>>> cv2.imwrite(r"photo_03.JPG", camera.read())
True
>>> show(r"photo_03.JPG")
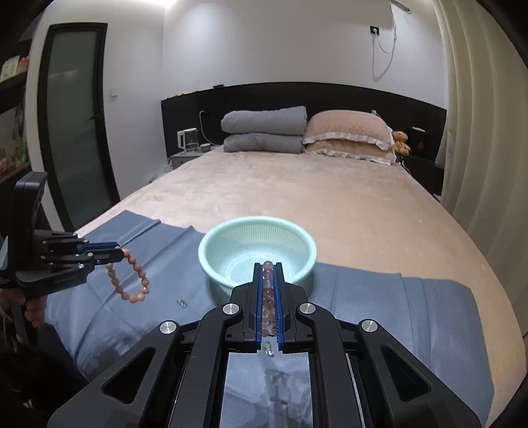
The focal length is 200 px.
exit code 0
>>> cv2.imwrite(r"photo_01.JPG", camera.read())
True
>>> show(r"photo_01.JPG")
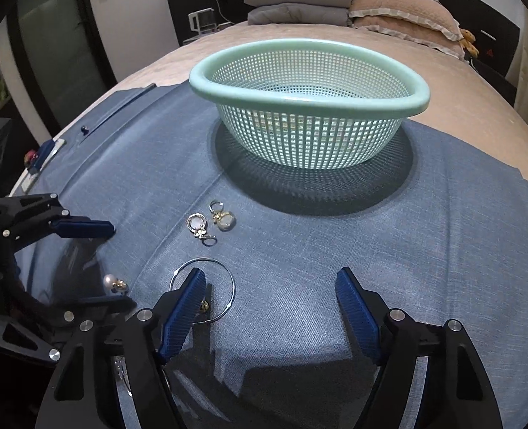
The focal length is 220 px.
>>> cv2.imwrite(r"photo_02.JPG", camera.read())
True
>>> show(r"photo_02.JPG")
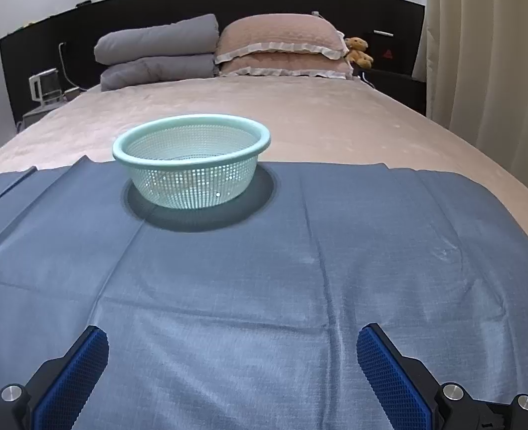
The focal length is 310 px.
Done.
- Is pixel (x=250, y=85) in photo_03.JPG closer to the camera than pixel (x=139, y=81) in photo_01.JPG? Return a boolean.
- false
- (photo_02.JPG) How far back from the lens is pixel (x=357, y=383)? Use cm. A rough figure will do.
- approximately 20 centimeters
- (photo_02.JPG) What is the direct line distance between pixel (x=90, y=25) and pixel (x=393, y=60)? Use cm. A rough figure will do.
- approximately 197 centimeters
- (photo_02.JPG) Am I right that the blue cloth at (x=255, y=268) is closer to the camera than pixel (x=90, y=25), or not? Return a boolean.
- true
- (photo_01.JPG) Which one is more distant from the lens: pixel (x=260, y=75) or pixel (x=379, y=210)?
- pixel (x=260, y=75)
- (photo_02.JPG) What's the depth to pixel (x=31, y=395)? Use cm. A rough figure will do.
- approximately 5 centimeters
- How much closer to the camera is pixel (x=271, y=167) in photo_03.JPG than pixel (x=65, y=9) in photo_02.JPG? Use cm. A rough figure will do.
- 36 centimeters
